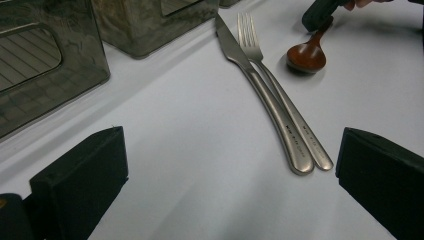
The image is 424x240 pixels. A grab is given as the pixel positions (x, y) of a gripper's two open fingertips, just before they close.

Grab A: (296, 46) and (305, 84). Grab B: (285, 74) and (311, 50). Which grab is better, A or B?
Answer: A

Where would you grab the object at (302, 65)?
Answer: [[275, 53], [332, 74]]

